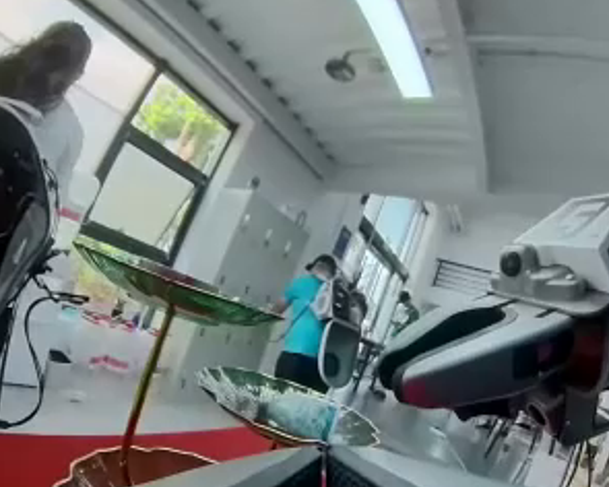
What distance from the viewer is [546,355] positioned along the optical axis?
0.14 meters

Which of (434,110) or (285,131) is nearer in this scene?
(434,110)

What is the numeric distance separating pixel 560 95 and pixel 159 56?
3076 millimetres

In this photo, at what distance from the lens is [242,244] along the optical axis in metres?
2.61

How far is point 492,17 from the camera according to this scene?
4.748 ft

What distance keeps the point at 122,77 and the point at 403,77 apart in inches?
86.63

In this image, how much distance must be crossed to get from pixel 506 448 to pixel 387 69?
13.900ft

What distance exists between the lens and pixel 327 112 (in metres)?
3.02

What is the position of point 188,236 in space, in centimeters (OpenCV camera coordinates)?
(-110.7, -8.5, 294.9)

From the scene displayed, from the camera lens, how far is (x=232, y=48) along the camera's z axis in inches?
100.67

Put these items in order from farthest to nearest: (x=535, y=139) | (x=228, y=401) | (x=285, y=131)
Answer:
(x=285, y=131), (x=535, y=139), (x=228, y=401)

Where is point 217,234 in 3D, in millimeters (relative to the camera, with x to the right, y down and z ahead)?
(-731, -86, 2626)

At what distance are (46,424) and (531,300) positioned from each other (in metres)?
2.11

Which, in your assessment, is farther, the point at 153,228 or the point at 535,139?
the point at 153,228

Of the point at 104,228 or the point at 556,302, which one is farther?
the point at 104,228

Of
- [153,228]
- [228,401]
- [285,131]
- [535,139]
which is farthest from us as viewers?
[285,131]

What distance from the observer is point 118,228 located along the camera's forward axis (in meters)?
2.54

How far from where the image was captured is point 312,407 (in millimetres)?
287

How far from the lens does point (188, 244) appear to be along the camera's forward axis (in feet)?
9.51

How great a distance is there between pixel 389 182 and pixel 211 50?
6.962 ft

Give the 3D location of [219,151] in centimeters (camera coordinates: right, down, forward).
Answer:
(-85.4, -94.0, 313.8)

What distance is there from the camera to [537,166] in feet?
7.70

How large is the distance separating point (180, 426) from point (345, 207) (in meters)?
3.35
